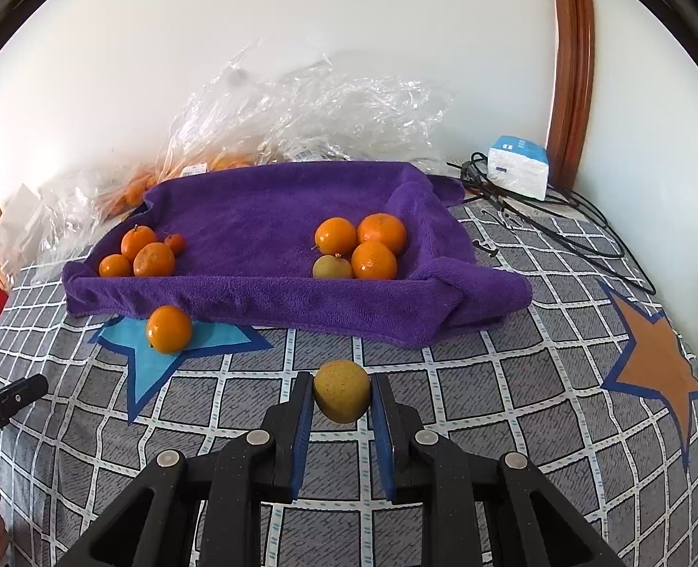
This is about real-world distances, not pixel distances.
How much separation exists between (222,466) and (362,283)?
12.6 centimetres

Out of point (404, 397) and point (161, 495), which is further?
point (404, 397)

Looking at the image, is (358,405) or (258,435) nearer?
(258,435)

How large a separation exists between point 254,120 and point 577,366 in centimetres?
48.8

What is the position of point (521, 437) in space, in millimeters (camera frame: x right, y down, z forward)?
(94, 81, 124)

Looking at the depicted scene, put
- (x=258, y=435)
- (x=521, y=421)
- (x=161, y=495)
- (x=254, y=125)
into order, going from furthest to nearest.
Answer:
(x=254, y=125)
(x=521, y=421)
(x=258, y=435)
(x=161, y=495)

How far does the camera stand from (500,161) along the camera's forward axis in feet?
1.124

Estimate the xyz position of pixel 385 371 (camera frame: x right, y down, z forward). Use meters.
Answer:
(0.021, 0.050, 0.166)

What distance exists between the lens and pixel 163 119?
40.0 cm

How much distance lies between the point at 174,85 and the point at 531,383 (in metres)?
0.618

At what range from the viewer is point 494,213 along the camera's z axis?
0.298 m

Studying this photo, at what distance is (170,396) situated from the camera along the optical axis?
15.4 centimetres

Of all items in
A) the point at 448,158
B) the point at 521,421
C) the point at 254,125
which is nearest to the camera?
the point at 521,421

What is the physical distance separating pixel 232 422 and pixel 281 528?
2.63 inches

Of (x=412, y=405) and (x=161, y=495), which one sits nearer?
(x=161, y=495)

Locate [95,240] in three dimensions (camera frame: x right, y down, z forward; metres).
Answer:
(-0.367, -0.072, 0.311)

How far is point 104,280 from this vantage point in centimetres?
18.8

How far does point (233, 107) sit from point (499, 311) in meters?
0.446

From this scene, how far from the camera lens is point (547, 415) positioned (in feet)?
0.425

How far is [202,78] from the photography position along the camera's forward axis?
36.7cm

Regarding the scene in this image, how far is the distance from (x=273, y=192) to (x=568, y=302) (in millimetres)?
328

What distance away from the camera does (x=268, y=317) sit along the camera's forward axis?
0.189 meters

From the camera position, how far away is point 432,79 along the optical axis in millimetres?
392
